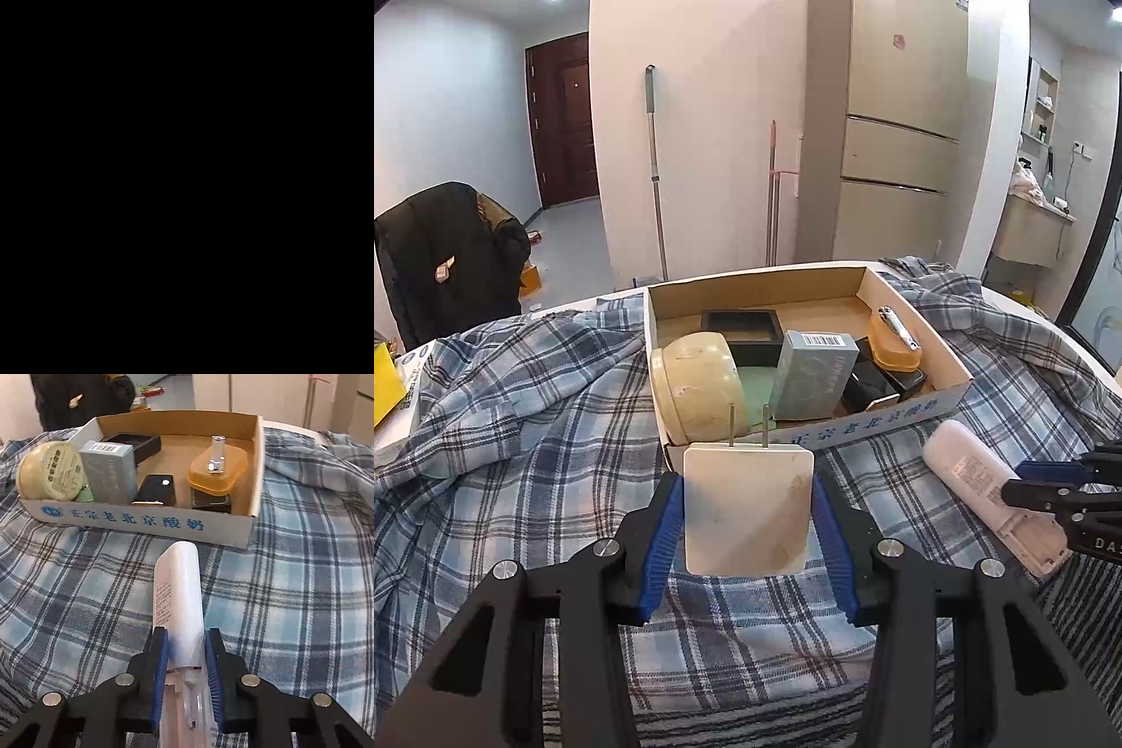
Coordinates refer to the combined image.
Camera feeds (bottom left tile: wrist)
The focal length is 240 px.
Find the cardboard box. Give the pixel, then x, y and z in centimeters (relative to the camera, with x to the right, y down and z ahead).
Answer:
(145, 519), at (-3.3, -3.3, 18.8)

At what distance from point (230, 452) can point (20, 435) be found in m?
2.000

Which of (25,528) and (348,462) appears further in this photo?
(25,528)

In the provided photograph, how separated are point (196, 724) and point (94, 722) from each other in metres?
0.055

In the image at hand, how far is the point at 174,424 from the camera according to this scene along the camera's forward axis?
28.7cm

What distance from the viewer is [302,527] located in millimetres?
202

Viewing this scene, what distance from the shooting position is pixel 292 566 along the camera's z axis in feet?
0.588

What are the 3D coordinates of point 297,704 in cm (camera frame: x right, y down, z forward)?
(3.7, 4.7, 6.2)

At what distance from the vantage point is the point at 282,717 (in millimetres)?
56

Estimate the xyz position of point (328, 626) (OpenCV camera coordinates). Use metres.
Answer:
(0.103, 0.047, 0.148)

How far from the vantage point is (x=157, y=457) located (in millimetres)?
275

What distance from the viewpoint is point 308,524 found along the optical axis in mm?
203

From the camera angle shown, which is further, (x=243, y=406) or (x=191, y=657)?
(x=243, y=406)

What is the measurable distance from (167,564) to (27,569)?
16.0 centimetres

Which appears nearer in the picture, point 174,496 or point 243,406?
point 174,496

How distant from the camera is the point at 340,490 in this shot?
20.1cm

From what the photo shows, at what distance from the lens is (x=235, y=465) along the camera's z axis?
0.642 feet

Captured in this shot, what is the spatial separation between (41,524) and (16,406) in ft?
6.270
